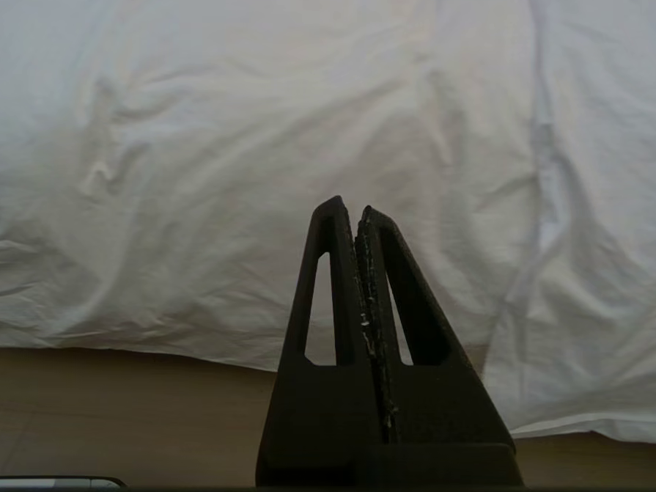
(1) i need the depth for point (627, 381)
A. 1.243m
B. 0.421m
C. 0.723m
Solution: B
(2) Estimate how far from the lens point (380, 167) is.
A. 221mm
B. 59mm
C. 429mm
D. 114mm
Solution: C
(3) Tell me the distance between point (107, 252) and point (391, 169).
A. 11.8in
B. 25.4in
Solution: A
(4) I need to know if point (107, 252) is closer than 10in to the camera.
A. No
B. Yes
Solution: A
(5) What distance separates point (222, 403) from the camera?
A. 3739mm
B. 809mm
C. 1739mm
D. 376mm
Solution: B
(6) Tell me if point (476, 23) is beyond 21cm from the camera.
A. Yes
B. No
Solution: A
